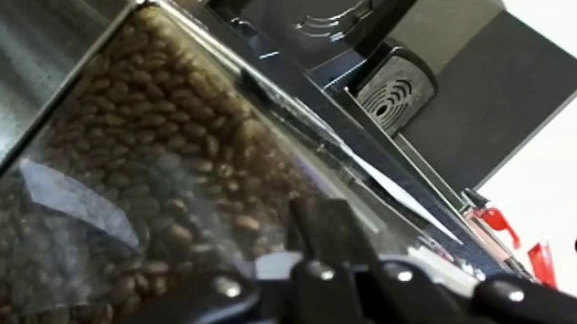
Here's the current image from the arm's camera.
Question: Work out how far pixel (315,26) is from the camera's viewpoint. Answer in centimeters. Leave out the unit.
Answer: 72.9

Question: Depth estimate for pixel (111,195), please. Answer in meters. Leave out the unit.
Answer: 0.234

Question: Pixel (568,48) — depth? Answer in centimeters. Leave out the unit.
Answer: 90.2

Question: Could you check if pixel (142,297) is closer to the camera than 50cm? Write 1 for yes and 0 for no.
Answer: 1

